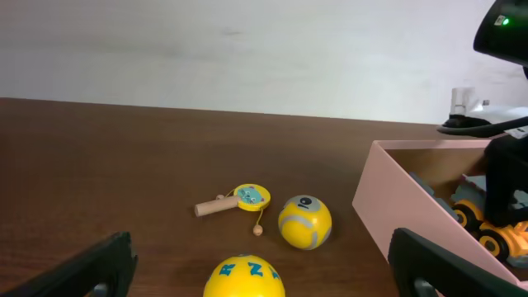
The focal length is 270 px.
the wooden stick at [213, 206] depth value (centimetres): 33
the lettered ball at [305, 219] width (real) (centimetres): 5
